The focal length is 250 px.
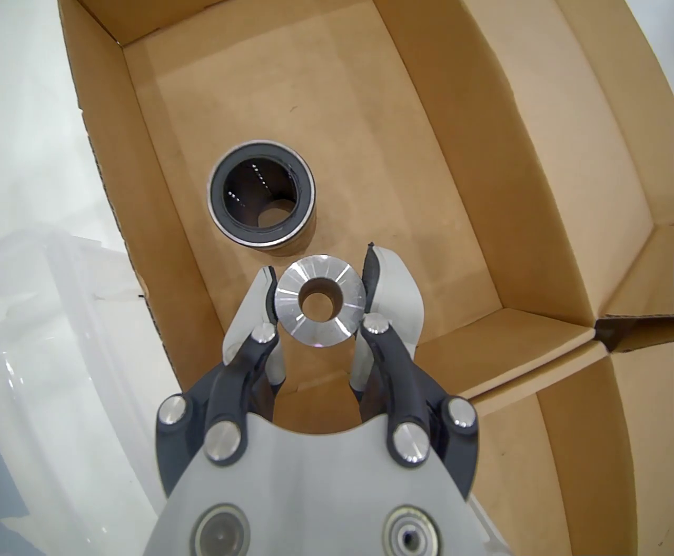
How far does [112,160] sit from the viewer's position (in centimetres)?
13.2

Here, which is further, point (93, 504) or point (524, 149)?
point (93, 504)

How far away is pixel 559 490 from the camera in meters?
0.186

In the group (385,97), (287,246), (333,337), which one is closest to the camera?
(333,337)

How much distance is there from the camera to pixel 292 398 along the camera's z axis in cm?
17.6

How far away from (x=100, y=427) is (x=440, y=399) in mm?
256

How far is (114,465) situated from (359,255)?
0.254 m

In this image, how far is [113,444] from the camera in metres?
0.186

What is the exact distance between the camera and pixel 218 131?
18.3cm

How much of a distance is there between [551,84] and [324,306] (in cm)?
19.9

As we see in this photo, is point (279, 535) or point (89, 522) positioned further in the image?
point (89, 522)

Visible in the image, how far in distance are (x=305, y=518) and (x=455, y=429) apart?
4.3 cm

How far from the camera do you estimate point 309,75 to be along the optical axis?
183 mm

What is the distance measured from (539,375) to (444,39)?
0.196m

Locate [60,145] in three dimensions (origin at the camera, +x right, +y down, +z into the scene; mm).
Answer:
(-216, -101, 188)

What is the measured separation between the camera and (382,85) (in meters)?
0.183

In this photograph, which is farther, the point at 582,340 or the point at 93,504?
the point at 93,504

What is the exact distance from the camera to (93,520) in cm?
18.6

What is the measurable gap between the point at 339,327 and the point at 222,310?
0.108 metres

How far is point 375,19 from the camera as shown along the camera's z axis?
0.183 meters

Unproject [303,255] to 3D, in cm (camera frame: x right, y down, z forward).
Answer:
(-1.8, -1.0, 18.4)

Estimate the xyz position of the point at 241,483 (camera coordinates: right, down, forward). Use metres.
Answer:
(-0.018, 0.045, 0.051)

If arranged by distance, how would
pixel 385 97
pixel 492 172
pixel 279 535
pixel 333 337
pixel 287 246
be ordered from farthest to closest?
pixel 385 97 > pixel 492 172 > pixel 287 246 > pixel 333 337 > pixel 279 535
